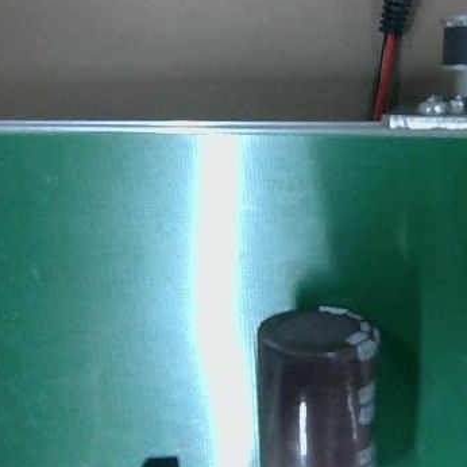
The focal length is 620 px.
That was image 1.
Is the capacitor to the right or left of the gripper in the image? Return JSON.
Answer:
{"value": "left"}
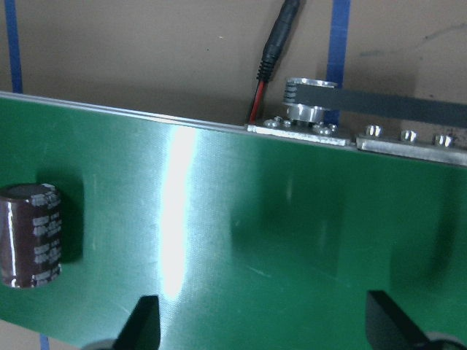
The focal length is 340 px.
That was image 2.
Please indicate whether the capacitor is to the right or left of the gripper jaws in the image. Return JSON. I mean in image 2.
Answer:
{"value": "left"}
